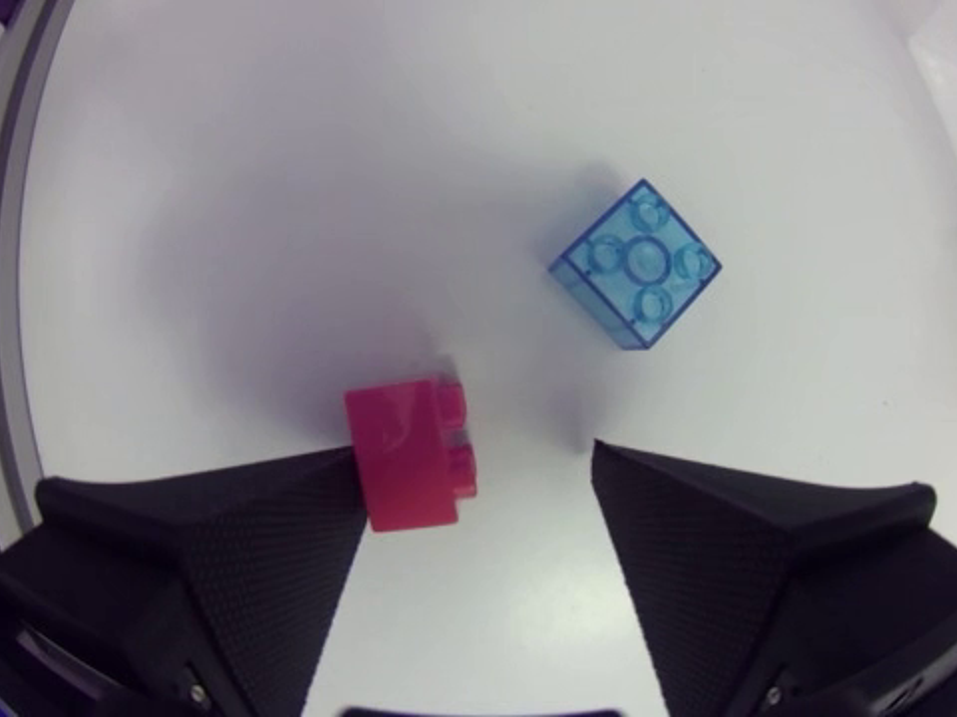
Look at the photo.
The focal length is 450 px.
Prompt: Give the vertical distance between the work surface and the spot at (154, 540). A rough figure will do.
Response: 83mm

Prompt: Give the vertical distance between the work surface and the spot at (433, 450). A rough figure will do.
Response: 28mm

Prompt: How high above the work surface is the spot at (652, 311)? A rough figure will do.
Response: 18mm

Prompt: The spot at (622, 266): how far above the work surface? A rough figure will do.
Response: 18mm

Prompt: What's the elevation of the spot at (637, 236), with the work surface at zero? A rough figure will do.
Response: 18mm

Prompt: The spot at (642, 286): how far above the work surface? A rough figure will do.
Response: 18mm

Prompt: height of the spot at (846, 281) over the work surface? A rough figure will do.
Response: 0mm

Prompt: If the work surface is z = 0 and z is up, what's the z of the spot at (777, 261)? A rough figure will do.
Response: 0mm

